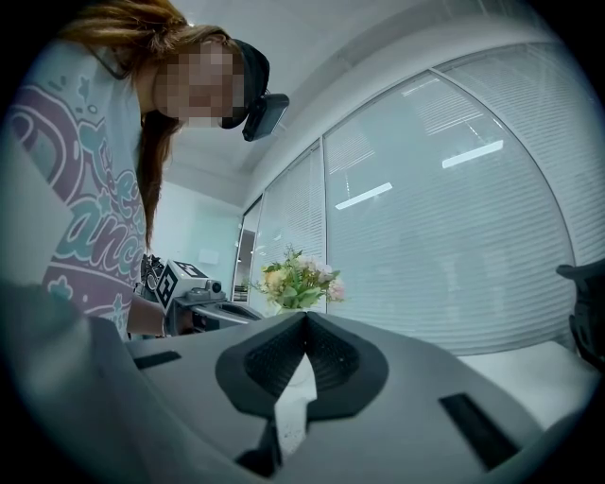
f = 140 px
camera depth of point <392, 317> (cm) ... 47.2
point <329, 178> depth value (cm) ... 94.3
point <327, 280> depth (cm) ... 34.9
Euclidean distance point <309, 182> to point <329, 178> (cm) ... 22.2
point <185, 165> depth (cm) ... 196.1
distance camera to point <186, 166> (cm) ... 197.2
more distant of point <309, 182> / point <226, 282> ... point <226, 282>
